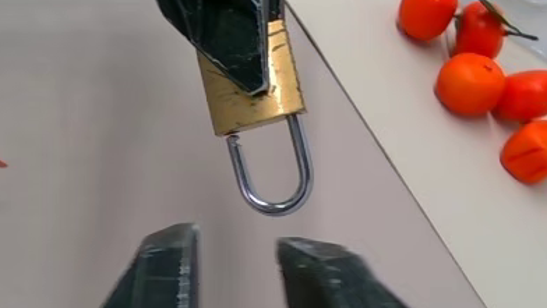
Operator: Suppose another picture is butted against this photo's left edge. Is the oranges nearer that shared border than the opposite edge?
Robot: no
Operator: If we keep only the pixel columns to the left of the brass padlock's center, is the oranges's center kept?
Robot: no
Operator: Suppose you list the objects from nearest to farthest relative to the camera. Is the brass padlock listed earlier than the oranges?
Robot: yes
